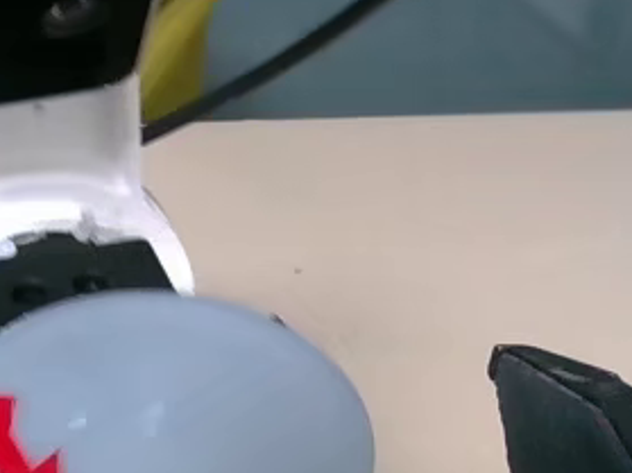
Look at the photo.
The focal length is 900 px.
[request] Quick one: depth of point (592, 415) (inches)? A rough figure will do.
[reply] 4 in
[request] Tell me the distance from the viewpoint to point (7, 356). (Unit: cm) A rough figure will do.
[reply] 11 cm
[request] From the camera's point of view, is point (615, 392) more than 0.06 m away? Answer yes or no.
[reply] yes
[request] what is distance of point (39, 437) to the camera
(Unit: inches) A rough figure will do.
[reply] 4 in
